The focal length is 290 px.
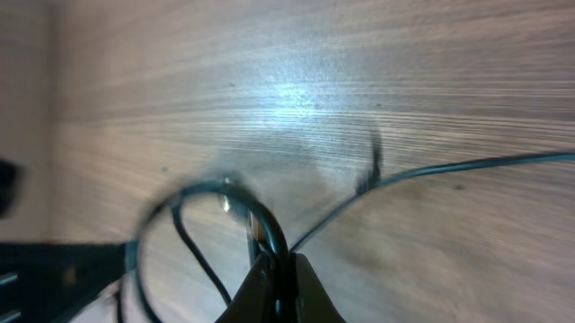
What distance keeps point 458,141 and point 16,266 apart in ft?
0.940

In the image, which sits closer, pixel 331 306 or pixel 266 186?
pixel 331 306

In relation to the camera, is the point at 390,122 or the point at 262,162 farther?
the point at 262,162

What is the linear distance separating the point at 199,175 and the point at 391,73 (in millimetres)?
259

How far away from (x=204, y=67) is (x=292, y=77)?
0.136 meters

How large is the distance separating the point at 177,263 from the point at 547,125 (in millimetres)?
427

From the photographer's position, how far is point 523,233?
18.7cm

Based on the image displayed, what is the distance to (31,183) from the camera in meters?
0.704

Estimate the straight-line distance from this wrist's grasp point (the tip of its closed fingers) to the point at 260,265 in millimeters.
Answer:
17

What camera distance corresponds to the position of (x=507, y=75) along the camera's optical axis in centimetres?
18.8

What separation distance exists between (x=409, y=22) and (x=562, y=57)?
97 millimetres

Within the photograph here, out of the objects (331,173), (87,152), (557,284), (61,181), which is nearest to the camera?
(557,284)

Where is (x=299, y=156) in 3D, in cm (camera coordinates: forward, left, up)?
(28.5, -1.5, 0.4)

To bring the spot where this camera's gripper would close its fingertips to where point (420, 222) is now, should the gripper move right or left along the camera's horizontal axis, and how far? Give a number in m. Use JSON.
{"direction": "right", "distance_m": 0.104}

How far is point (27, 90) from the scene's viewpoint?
2.221 ft

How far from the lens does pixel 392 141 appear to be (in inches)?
9.16

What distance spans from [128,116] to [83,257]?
0.361 meters

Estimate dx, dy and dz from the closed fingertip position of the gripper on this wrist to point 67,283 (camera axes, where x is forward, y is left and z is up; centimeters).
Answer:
(6.9, 12.3, -3.5)

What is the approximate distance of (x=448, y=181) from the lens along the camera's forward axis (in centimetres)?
21.0

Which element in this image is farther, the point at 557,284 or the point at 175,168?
the point at 175,168

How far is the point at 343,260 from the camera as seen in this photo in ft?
0.859

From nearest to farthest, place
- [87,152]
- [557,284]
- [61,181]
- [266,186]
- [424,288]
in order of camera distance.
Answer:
[557,284]
[424,288]
[266,186]
[87,152]
[61,181]

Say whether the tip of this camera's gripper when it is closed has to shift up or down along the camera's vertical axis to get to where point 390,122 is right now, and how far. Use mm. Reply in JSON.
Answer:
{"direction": "up", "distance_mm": 66}

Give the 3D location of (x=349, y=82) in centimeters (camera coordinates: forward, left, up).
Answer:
(25.1, -5.6, 6.8)

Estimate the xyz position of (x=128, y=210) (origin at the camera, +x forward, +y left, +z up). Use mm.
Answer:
(491, 265, -84)

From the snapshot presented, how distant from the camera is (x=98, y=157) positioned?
0.552 meters

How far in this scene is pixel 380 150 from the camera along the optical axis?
23.8cm
